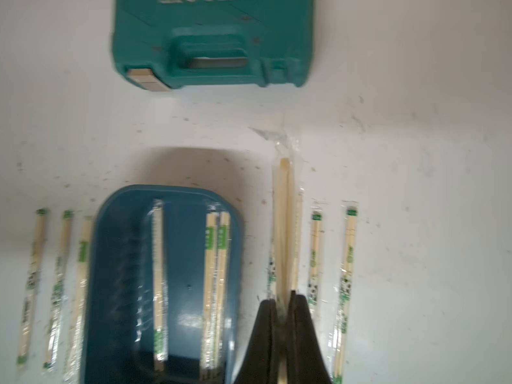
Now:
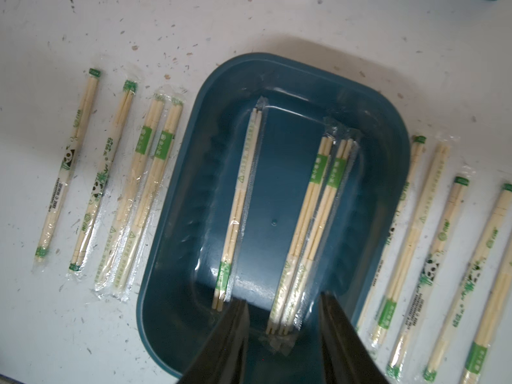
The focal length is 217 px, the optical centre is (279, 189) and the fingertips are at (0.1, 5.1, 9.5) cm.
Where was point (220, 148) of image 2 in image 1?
[135, 243]
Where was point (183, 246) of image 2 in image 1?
[119, 327]
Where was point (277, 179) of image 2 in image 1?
[184, 254]
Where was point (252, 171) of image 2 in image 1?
[164, 253]
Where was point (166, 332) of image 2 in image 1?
out of view
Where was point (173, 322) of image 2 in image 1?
out of view
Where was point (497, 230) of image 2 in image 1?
[352, 247]
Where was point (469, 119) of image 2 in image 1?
[310, 170]
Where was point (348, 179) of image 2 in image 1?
[231, 240]
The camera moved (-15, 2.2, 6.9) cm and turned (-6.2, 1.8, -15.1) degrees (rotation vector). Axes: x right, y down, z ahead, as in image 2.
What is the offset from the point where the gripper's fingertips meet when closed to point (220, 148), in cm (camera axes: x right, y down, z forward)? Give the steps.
Same point in image 1: (135, 243)
Lens distortion: small
Without the rotation = (135, 243) rotated by (6.2, -1.8, 15.1) degrees = (121, 179)
Parallax in x = 121 - 220 = -99 px
Pixels from centre = 121 - 279 = -158 px
Depth = (focal length * move right - pixels from centre * move ahead) / parallax = (217 * (-15) - (-158) * 6.9) / (-99) = (-3255 - (-1090.2)) / (-99) = -2164.8 / (-99) = 21.9 cm
Right of the camera ≈ -5.9 cm
Down from the camera ≈ -3.9 cm
From the fingertips = (right, down, depth) - fingertips = (-5.9, -3.9, 21.9) - (0.1, 5.1, 9.5) = (-6.0, -9.0, 12.4) cm
Between the fingers? no
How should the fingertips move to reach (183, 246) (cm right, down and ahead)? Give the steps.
Same point in image 1: (119, 327)
Lens distortion: small
Without the rotation = (119, 327) rotated by (6.2, -1.8, 15.1) degrees = (90, 254)
Parallax in x = 90 - 183 = -93 px
Pixels from centre = 90 - 279 = -189 px
Depth = (focal length * move right - pixels from centre * move ahead) / parallax = (217 * (-15) - (-189) * 6.9) / (-93) = (-3255 - (-1304.1)) / (-93) = -1950.9 / (-93) = 21.0 cm
Right of the camera ≈ -9.3 cm
Down from the camera ≈ 5.2 cm
From the fingertips = (right, down, depth) - fingertips = (-9.3, 5.2, 21.0) - (0.1, 5.1, 9.5) = (-9.4, 0.1, 11.5) cm
Between the fingers? no
